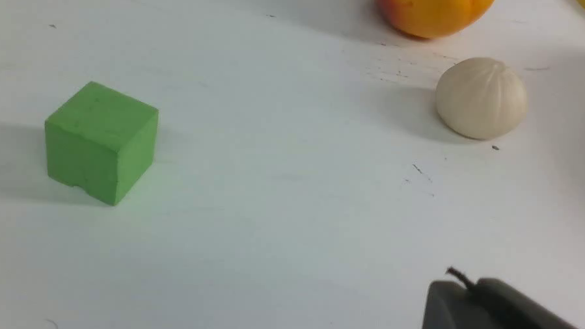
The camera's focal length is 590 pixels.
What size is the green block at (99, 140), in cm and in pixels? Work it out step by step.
Actual span ~ 5.2 cm
Edge pixels: (48, 117), (150, 164)
Apparent span = sqrt((150 - 48)**2 + (164 - 117)**2) = 112 px
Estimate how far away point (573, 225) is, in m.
0.307
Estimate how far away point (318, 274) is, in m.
0.251
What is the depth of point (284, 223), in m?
0.268
